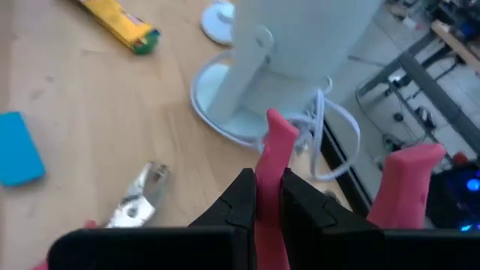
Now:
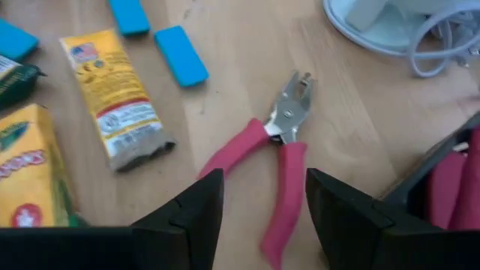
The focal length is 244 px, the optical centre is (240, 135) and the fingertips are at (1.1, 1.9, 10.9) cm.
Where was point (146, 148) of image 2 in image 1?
out of view
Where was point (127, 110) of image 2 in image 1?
out of view
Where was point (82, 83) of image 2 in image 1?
out of view
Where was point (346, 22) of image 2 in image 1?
[208, 114]
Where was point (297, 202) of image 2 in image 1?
out of view
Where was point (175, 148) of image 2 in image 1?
out of view
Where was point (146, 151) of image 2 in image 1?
out of view
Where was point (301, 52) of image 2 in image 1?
[163, 138]
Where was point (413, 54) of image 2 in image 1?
[259, 146]
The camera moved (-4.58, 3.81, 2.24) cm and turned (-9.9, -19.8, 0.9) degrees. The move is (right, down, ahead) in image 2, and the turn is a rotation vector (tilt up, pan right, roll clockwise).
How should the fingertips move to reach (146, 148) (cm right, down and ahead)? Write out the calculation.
In image 1: out of view, so can't triangulate
Estimated depth ≈ 15.1 cm
Right of the camera = (x − centre x) × depth ÷ focal length = (146 − 240) × 15.1 ÷ 244 = -5.8 cm
Down from the camera = (y − centre y) × depth ÷ focal length = (148 − 135) × 15.1 ÷ 244 = 0.8 cm
From the fingertips = (right, down, depth) − fingertips = (-5.8, 0.8, 15.1) − (1.1, 1.9, 10.9) = (-6.9, -1.1, 4.2) cm
Would closing now pinch that exact spot? no
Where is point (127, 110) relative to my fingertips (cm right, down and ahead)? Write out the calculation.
In image 1: out of view, so can't triangulate
Estimated depth ≈ 15.1 cm
Right of the camera = (x − centre x) × depth ÷ focal length = (127 − 240) × 15.1 ÷ 244 = -7.0 cm
Down from the camera = (y − centre y) × depth ÷ focal length = (110 − 135) × 15.1 ÷ 244 = -1.5 cm
From the fingertips = (right, down, depth) − fingertips = (-7.0, -1.5, 15.1) − (1.1, 1.9, 10.9) = (-8.1, -3.4, 4.2) cm
Would closing now pinch that exact spot? no
